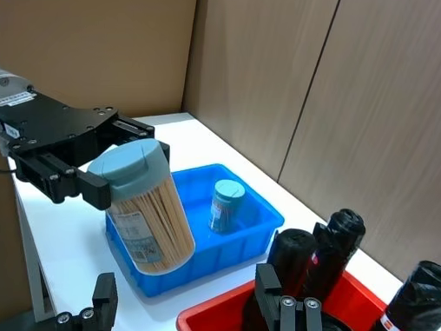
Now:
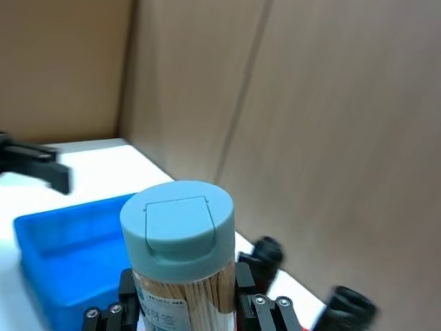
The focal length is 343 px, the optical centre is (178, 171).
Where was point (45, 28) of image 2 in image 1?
[118, 6]
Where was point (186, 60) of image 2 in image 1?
[256, 32]
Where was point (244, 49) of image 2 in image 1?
[321, 17]
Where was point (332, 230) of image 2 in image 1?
[415, 206]
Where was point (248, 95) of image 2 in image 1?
[324, 66]
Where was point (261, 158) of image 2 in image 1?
[336, 131]
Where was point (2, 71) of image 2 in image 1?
[79, 51]
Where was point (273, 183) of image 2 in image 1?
[349, 157]
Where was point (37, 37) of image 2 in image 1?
[111, 16]
